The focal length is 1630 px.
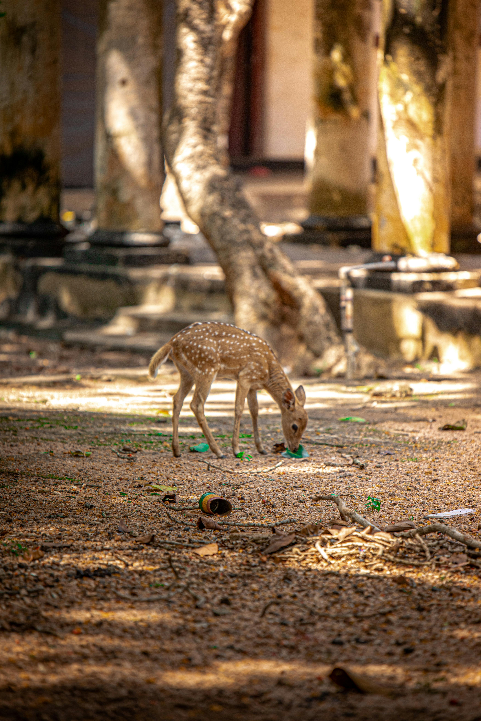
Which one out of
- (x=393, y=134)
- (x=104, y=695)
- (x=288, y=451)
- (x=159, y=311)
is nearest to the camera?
(x=104, y=695)

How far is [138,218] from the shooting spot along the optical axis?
21516 mm

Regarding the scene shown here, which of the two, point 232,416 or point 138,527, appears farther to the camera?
point 232,416

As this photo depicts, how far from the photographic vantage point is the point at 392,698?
5.06 meters

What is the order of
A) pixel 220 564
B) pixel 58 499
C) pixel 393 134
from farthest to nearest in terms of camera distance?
pixel 393 134 → pixel 58 499 → pixel 220 564

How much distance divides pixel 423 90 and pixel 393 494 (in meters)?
8.28

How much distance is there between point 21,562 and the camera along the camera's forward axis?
6.73 metres

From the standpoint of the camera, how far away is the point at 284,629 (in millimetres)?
5863

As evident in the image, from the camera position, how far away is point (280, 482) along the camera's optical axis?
29.5 feet

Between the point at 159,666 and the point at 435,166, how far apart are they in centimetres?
1158

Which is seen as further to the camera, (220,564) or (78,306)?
(78,306)

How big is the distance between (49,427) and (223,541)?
3.87 metres

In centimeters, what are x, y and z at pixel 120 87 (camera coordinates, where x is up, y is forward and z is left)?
(348, 2072, 154)

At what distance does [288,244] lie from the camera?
27.2 metres

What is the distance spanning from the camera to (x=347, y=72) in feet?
80.9

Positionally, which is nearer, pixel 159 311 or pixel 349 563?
pixel 349 563

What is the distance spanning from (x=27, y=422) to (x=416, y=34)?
6736 mm

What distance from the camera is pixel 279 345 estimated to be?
664 inches

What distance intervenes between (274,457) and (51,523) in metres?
2.82

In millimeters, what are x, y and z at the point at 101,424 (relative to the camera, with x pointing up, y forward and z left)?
(-446, 11297, 964)

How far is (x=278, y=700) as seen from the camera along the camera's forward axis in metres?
5.01

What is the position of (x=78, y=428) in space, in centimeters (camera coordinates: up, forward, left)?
(-46, 1102, 110)

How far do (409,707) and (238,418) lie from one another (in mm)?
5177
